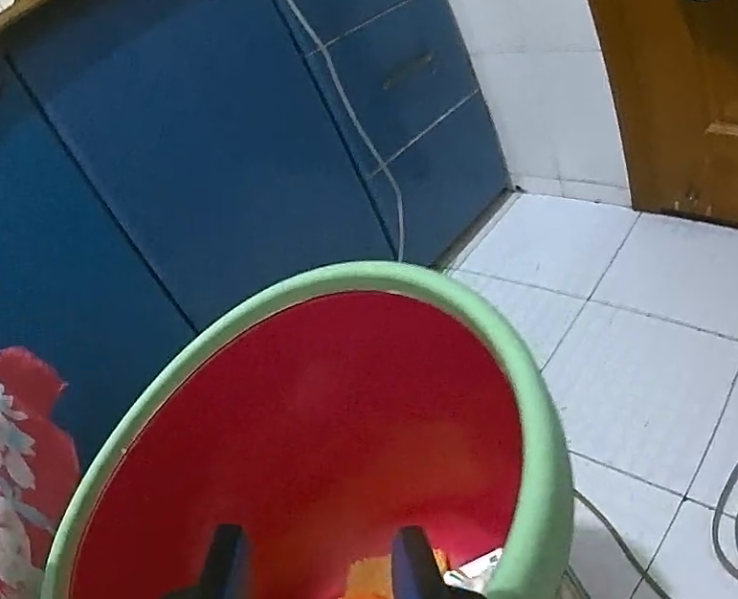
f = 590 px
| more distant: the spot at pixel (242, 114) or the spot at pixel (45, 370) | The spot at pixel (242, 114) |
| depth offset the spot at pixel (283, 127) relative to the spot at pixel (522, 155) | -38.4 centimetres |
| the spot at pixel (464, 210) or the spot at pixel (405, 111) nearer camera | The spot at pixel (405, 111) |
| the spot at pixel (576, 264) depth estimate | 106.7 centimetres |
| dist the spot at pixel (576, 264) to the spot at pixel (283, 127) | 58.7 centimetres |
